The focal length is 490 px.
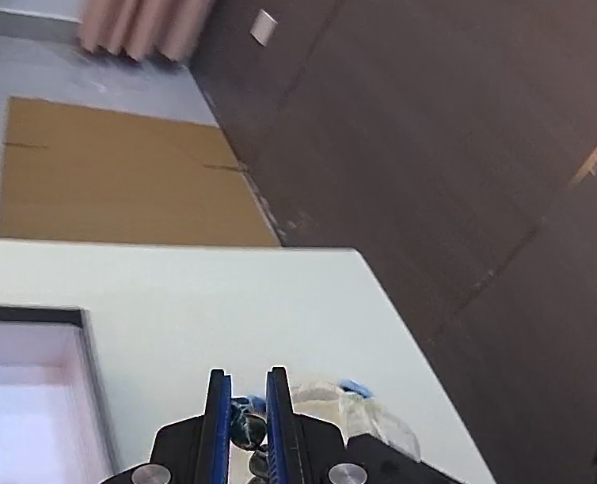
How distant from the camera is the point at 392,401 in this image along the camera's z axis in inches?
15.66

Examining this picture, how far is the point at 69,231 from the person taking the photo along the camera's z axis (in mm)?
959

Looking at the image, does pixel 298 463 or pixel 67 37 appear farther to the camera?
pixel 67 37

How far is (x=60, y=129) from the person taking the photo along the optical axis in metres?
1.19

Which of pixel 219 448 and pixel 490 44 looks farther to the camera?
pixel 490 44

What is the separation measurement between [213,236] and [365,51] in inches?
22.57

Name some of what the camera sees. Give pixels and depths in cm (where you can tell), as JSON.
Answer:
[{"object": "white table", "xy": [244, 300], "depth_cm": 40.3}, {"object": "dark beaded bracelet", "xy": [246, 425]}, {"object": "dark wood wall", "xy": [519, 70], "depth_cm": 75.4}]

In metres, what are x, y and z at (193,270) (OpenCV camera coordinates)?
(-0.087, 0.023, 0.401)

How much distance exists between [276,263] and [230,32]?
4.476 feet

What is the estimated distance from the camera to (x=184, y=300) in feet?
1.22

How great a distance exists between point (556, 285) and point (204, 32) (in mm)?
1560

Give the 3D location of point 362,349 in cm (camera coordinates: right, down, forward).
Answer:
(5.8, 9.6, 42.6)

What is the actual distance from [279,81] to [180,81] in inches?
22.65

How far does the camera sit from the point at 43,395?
25.6 cm

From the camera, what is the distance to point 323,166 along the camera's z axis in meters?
1.16

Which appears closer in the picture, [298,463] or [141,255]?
[298,463]

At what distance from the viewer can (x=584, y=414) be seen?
2.035 ft

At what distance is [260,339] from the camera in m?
0.38
